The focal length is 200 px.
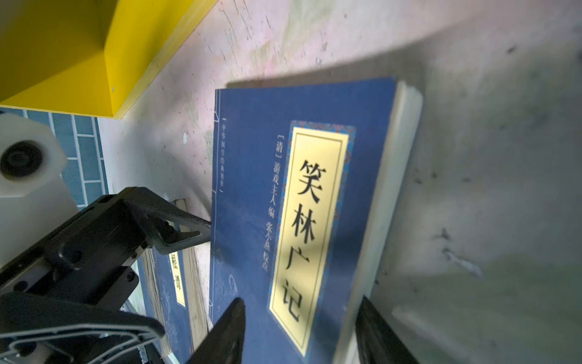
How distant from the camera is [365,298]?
0.274 ft

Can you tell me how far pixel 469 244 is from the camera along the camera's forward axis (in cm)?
6.7

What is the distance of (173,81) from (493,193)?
0.850ft

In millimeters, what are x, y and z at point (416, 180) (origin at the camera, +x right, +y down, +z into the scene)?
(44, -3, 76)

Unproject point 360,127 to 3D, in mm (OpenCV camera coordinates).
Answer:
(21, -19, 66)

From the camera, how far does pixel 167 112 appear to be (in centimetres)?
22.9

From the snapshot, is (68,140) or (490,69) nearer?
(490,69)

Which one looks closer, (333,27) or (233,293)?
(333,27)

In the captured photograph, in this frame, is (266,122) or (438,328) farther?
(266,122)

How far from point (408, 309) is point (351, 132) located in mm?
69

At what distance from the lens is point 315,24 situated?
3.80 inches

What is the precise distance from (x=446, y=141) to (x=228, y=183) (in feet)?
0.37

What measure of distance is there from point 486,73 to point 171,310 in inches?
13.34

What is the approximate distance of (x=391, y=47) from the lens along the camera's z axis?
7.6 centimetres

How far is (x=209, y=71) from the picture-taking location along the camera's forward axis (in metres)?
0.16

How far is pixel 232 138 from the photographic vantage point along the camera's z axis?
12.5 cm

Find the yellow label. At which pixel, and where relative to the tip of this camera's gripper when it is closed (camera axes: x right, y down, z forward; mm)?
[314, 236], offset (9, -33, -13)

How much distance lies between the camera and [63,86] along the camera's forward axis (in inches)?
12.59
